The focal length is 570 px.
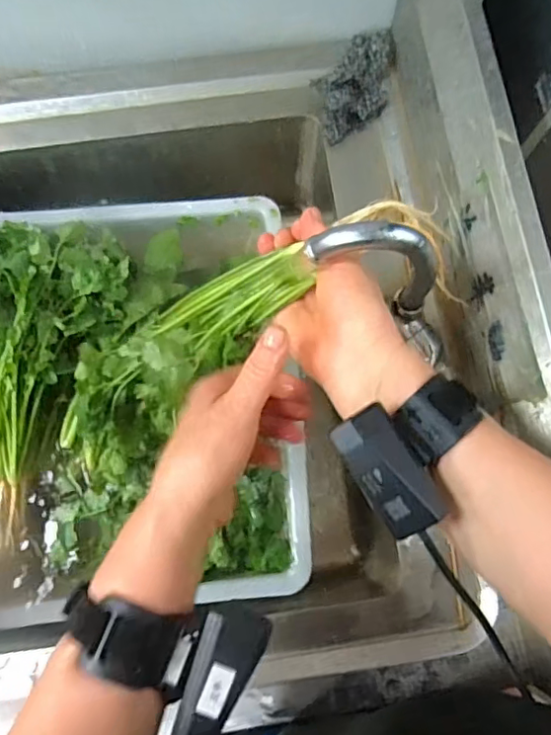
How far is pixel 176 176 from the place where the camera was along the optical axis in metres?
0.641

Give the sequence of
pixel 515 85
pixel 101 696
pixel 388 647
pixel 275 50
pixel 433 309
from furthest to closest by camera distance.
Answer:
1. pixel 515 85
2. pixel 275 50
3. pixel 433 309
4. pixel 388 647
5. pixel 101 696

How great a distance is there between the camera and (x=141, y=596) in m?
0.285

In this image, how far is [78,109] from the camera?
1.826ft

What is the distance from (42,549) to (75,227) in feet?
0.994

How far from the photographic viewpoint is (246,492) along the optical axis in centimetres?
55.6

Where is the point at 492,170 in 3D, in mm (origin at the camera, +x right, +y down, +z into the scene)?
(161, -146, 423)

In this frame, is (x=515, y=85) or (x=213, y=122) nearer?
(x=213, y=122)

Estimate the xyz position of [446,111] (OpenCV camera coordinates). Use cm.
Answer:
(13.9, -20.8, 46.2)

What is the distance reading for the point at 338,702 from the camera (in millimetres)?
429

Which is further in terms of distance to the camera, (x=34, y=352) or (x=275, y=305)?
(x=34, y=352)

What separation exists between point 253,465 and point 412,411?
26.8cm

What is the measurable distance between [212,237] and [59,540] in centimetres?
34.2

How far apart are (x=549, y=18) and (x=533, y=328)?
404 mm

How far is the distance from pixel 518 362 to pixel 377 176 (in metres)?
0.242

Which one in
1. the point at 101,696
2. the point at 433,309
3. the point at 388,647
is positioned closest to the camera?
the point at 101,696

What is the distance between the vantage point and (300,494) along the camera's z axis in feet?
1.794

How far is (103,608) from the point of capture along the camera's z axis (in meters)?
0.280

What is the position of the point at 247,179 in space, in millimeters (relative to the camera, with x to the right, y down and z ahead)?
(-32, -217, 657)

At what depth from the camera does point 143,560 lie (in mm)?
289

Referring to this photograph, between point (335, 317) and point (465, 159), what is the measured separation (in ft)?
0.631

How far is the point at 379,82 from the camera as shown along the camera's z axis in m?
0.562

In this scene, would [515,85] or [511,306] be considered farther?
[515,85]
